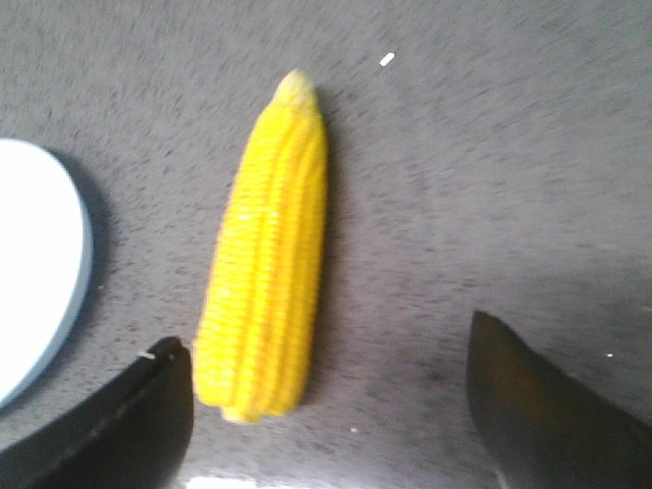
The real width of the corn is roughly 5.0 centimetres.
The actual length of the corn is close to 18.3 centimetres.
From the viewpoint of this photo, the corn is 21.4 centimetres away.
